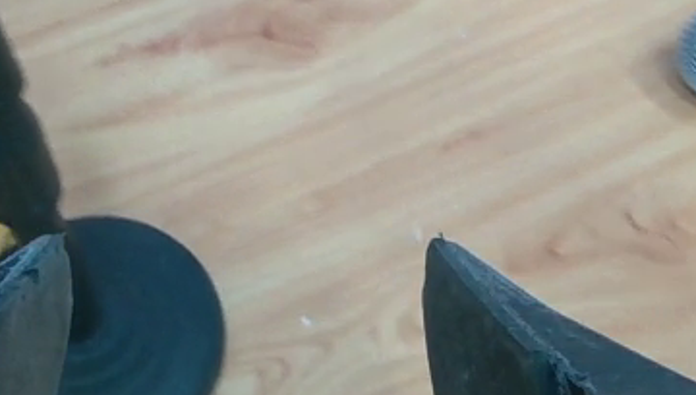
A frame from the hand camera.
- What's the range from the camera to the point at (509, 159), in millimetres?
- About 397 mm from the camera.
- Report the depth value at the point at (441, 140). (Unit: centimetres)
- I'd say 40.2 cm.
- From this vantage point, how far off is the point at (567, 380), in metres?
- Close to 0.091 m.
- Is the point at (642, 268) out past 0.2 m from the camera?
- yes
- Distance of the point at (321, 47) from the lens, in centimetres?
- Roughly 43.1 cm.
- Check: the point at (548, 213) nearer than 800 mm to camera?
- yes
